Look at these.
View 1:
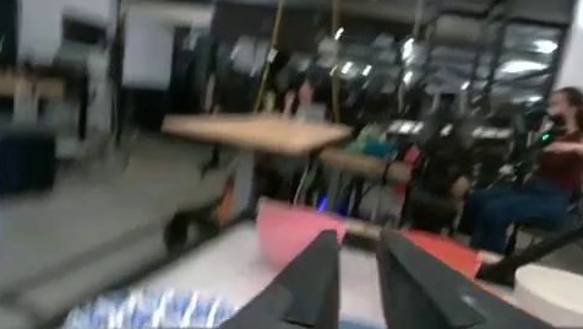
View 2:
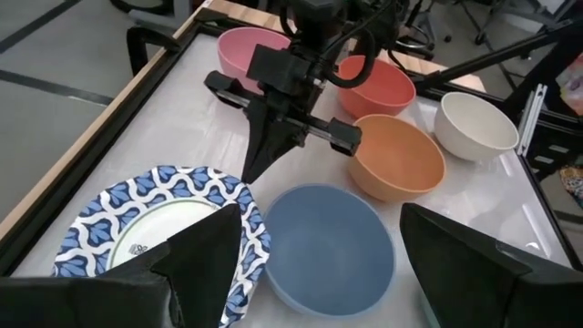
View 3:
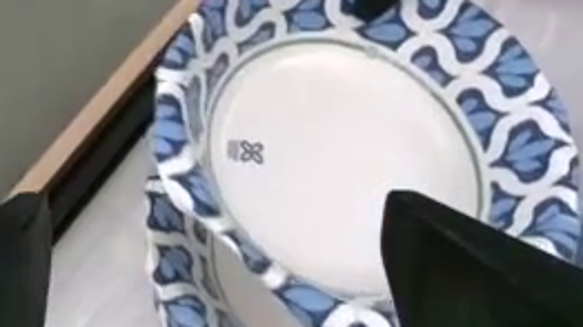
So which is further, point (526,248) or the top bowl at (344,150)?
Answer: top bowl at (344,150)
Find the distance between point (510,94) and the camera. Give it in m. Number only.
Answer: 0.37
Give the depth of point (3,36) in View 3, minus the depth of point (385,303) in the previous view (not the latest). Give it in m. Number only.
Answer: 1.21
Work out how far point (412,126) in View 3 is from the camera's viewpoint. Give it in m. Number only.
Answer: 0.39
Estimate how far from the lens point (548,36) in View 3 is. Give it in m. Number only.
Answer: 0.49
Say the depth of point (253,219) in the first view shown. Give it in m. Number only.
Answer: 0.86
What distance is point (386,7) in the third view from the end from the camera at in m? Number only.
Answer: 3.76
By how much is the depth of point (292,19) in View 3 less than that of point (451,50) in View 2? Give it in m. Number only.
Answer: 2.57
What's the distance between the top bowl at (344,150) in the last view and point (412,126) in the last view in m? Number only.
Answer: 0.04
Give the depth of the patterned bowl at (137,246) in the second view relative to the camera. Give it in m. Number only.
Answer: 0.31
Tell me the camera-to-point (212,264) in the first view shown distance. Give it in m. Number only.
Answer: 0.63
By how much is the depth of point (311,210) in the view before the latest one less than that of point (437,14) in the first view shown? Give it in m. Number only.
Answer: 3.33
